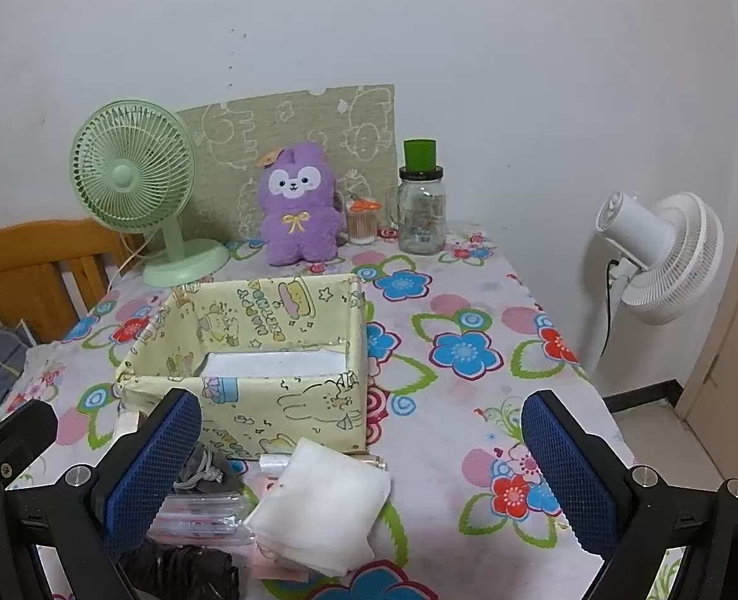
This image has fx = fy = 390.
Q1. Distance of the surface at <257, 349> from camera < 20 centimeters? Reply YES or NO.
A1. NO

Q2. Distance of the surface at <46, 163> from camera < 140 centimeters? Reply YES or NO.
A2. YES

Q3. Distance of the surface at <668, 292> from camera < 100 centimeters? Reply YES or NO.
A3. YES

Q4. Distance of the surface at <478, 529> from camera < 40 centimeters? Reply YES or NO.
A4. YES

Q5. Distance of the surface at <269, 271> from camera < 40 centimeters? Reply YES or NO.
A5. NO

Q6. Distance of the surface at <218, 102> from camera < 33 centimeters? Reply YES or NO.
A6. NO

